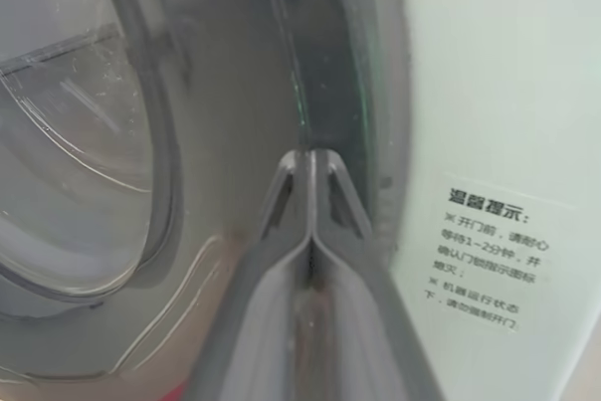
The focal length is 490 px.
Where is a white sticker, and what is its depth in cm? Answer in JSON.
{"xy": [494, 241], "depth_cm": 14.5}
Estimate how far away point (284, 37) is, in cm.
11.4
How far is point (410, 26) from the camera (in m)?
0.123
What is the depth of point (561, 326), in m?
0.153
